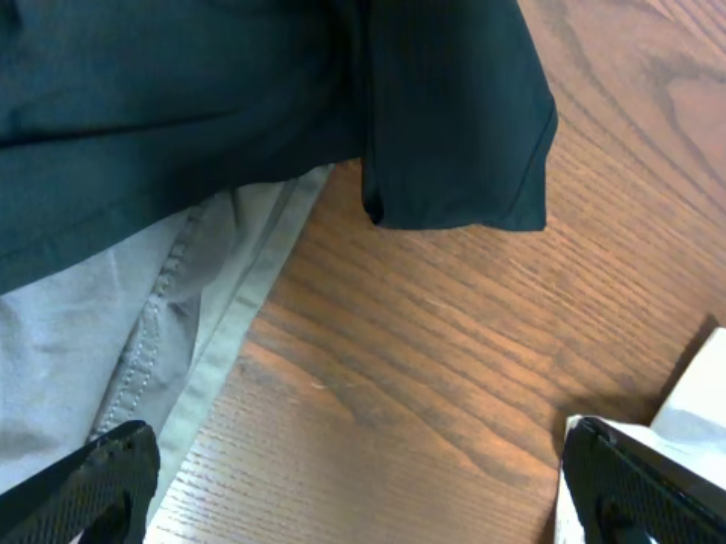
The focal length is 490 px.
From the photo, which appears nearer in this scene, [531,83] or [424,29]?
[424,29]

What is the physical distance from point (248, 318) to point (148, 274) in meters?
0.050

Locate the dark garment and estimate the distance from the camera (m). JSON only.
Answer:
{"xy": [179, 106], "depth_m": 0.172}

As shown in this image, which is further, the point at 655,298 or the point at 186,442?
the point at 655,298

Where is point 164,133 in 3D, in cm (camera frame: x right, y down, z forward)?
(-6.9, -4.8, 17.1)

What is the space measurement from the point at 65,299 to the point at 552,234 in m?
0.233

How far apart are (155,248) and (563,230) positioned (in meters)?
0.209

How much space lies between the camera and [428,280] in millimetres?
248

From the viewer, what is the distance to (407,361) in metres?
0.245

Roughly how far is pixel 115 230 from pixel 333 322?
0.103 meters

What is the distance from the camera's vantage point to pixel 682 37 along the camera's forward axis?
299mm

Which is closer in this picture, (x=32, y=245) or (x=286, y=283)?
(x=32, y=245)

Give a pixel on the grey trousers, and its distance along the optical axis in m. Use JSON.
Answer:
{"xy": [27, 363], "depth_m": 0.175}

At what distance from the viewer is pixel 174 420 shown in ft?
0.676

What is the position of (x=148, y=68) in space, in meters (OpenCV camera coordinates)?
(-0.073, -0.070, 0.168)

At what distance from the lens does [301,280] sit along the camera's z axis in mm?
230

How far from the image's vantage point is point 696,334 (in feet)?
0.982

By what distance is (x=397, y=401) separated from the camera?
0.797 ft

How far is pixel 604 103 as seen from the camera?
0.281m
